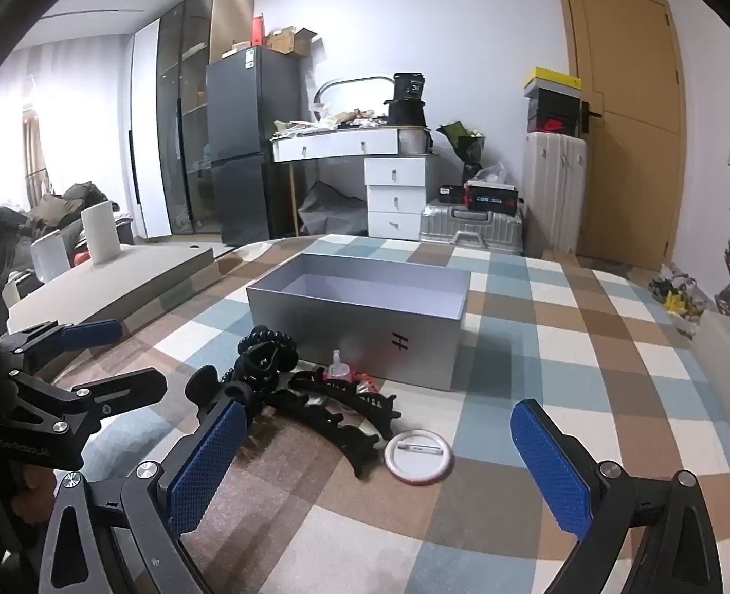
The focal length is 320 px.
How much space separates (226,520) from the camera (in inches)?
5.34

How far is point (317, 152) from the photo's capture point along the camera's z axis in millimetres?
1677

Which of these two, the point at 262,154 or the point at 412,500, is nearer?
the point at 412,500

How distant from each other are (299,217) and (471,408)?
196.4 cm

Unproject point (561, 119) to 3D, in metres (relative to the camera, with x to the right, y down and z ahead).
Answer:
(0.973, -0.911, 1.187)

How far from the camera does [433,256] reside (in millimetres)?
501

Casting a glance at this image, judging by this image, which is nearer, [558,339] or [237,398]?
[237,398]

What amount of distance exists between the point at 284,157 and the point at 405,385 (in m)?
1.88

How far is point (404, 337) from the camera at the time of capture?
0.22 meters

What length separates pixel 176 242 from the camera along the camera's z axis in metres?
2.39

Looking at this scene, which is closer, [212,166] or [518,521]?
[518,521]

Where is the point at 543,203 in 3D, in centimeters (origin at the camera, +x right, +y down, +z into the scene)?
(85.3, -46.1, 131.1)

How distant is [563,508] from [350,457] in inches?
5.45

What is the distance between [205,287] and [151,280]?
0.09 m

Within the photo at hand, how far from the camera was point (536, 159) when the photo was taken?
1235 millimetres

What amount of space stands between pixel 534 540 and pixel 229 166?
2.29m

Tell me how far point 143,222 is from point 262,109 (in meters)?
1.86

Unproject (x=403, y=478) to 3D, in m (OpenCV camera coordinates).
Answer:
(0.021, 0.106, 0.162)

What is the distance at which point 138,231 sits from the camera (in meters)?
2.65

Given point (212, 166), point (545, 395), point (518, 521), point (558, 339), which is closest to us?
point (518, 521)

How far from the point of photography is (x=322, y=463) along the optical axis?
0.18 metres

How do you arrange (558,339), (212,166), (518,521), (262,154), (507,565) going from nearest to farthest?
1. (507,565)
2. (518,521)
3. (558,339)
4. (262,154)
5. (212,166)

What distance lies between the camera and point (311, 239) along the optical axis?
61.1cm
